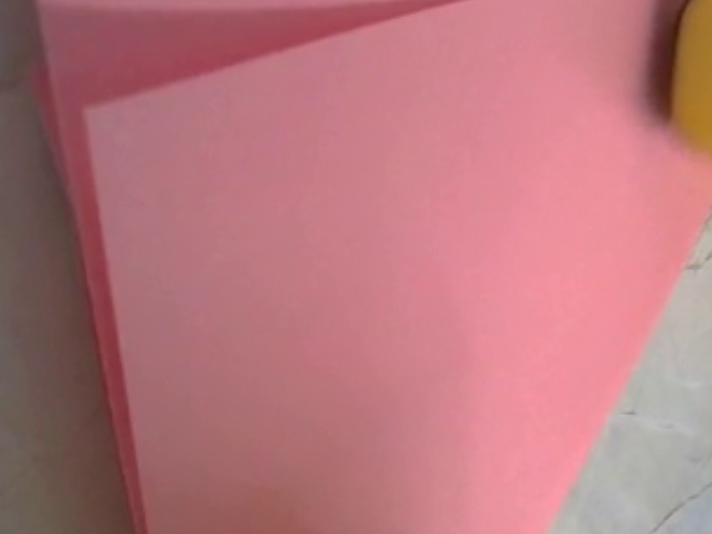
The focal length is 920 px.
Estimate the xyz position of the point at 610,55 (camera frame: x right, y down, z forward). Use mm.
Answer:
(23, -19, 86)

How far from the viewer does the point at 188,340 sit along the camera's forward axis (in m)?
0.063

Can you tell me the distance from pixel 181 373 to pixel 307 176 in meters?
0.016

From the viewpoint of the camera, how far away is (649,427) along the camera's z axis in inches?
4.24

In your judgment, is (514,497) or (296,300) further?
(514,497)

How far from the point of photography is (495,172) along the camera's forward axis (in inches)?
3.11

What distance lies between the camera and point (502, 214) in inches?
3.18

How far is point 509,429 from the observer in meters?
0.088

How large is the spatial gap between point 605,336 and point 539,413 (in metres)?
0.012

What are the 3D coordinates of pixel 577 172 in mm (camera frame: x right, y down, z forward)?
(21, -9, 86)

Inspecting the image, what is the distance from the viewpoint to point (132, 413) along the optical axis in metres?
0.061

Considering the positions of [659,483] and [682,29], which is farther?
[659,483]

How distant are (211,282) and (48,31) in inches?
0.72

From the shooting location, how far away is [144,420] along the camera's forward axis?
0.062 metres

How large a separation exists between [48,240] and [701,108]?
0.061 meters

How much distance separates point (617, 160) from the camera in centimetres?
9.0

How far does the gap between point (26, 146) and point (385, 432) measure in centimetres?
3.7

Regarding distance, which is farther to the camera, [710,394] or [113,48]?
[710,394]

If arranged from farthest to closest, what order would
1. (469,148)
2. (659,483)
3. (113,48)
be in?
(659,483)
(469,148)
(113,48)

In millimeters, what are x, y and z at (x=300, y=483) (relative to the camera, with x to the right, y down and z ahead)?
(-4, 17, 72)

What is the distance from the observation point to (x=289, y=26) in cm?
6.3

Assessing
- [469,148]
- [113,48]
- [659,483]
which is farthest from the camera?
[659,483]

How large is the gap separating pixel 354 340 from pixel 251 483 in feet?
0.044
